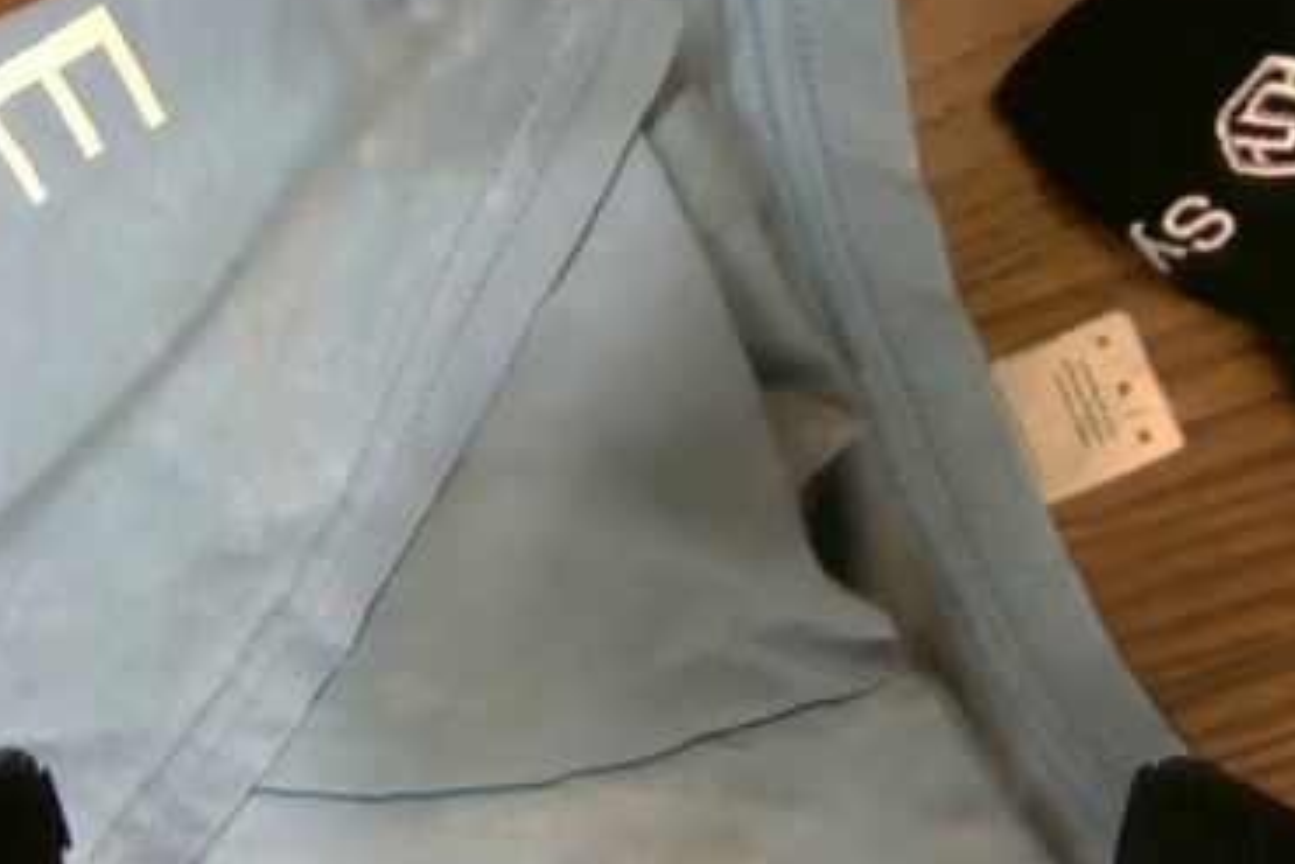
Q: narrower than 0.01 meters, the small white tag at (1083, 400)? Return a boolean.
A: false
